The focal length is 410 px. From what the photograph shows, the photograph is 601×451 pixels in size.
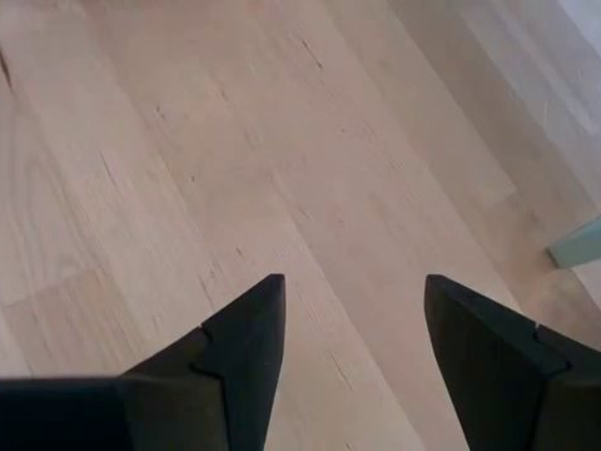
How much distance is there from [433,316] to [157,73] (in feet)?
0.704

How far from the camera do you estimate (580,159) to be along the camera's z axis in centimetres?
27.0

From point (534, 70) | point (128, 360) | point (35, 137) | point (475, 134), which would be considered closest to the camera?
point (128, 360)

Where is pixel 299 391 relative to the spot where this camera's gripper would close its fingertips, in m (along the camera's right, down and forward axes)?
(-0.017, 0.064, 0.093)

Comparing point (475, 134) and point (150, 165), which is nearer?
point (150, 165)

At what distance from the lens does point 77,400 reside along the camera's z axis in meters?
0.034

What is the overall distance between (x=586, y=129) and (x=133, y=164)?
0.303 meters

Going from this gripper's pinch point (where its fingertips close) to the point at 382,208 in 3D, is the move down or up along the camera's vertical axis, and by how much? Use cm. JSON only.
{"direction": "up", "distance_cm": 2.8}

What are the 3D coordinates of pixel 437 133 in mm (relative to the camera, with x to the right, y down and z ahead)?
(89, -60, 258)

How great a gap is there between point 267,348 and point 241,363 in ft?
0.057

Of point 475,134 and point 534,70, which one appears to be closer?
point 475,134

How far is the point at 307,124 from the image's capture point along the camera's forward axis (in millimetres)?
246

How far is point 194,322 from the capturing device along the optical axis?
20.4 centimetres

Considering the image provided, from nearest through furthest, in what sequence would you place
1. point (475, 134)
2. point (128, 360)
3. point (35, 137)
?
point (128, 360) < point (35, 137) < point (475, 134)

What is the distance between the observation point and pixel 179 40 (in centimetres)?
24.9

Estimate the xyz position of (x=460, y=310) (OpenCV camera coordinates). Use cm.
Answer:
(3.3, 1.8, 8.3)

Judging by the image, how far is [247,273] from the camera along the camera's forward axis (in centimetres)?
21.5

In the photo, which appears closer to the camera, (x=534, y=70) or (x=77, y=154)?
(x=77, y=154)

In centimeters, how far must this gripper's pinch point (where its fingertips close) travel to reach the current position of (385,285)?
12.0

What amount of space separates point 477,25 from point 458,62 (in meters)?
0.041

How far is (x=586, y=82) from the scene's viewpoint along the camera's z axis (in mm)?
293

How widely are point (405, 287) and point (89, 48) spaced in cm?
22.6

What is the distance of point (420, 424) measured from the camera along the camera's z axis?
0.205 metres

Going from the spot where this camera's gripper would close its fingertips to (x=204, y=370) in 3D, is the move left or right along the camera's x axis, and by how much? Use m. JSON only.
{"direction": "left", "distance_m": 0.031}

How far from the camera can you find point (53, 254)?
20.3 centimetres

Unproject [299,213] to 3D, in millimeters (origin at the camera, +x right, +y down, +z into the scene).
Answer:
(0, -7, 229)

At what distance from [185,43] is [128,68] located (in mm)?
37
